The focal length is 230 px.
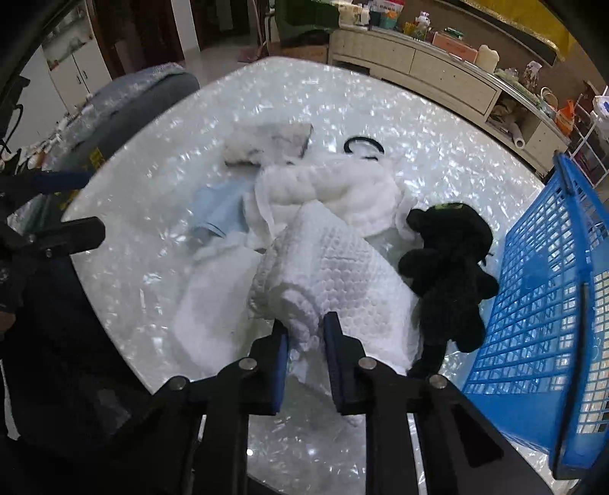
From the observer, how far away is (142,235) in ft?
0.673

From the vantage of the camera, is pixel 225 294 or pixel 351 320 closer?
pixel 351 320

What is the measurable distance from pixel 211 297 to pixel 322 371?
0.092 meters

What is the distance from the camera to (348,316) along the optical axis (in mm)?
114

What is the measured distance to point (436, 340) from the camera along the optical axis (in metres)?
0.128

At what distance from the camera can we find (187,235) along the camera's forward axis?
204 mm

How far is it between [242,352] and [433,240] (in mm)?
162

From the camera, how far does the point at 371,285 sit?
0.409 ft

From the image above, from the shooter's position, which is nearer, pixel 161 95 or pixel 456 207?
pixel 456 207

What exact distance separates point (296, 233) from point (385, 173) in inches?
6.12

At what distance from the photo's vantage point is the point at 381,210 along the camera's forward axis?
0.198 meters

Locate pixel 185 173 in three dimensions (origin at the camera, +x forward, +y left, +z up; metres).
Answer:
(0.239, 0.144, 0.101)

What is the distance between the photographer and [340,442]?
0.134 meters

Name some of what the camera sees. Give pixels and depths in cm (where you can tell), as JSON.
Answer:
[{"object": "blue basket", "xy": [541, 305]}, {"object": "white waffle towel", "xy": [335, 274], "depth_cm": 11.3}, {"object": "black plush toy", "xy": [445, 267], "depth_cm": 14.7}]

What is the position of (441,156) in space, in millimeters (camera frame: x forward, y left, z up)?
(258, -185, 140)

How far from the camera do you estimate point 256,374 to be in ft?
0.240

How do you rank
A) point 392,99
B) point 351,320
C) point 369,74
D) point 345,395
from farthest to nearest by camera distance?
1. point 369,74
2. point 392,99
3. point 351,320
4. point 345,395

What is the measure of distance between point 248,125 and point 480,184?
0.327m
